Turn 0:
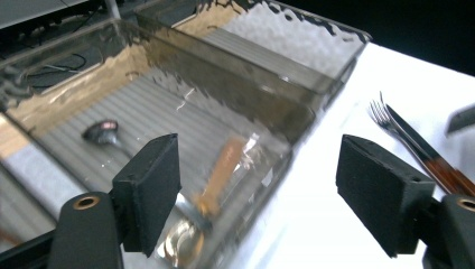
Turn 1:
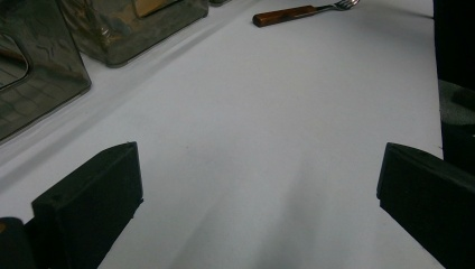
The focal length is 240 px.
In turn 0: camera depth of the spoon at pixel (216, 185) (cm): 23.6
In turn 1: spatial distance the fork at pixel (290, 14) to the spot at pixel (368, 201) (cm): 24.8
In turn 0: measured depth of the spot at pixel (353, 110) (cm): 31.8
